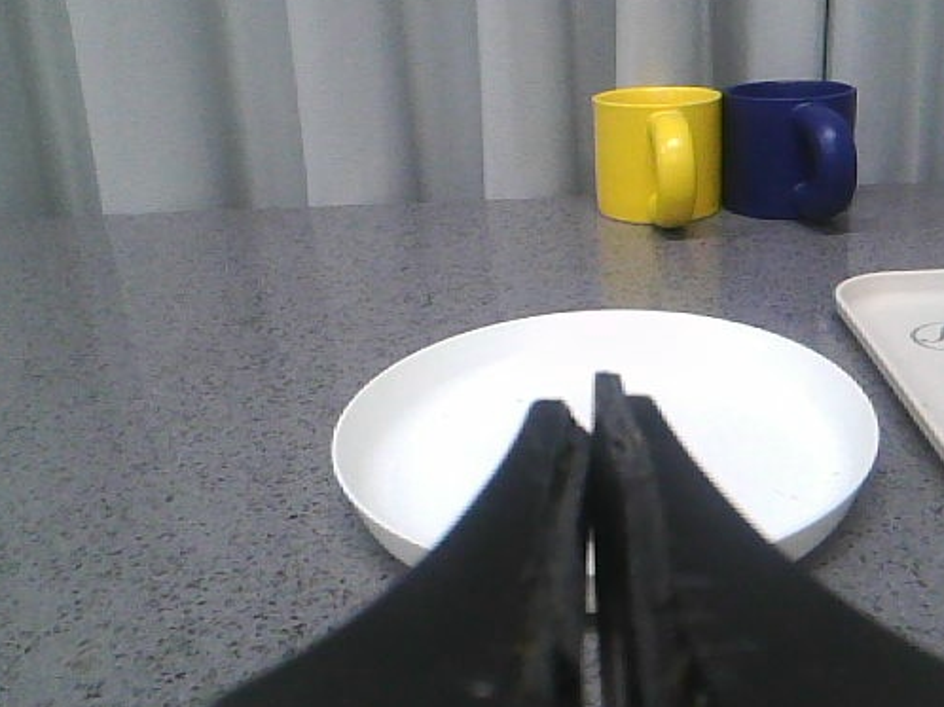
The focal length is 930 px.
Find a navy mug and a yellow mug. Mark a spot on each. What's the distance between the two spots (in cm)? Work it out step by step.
Navy mug: pixel (789, 129), depth ≈ 59.3 cm
Yellow mug: pixel (654, 133), depth ≈ 58.3 cm
Offset across the image ≈ 8.6 cm
Depth offset = 59.3 − 58.3 = 1.0 cm
Distance = √(offset across the image² + depth offset²) = √(8.6² + 1.0²) = 8.7 cm
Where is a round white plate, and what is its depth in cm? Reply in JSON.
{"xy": [778, 423], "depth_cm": 34.6}
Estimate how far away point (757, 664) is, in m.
0.063
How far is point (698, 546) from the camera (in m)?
0.081
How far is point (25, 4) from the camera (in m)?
0.689
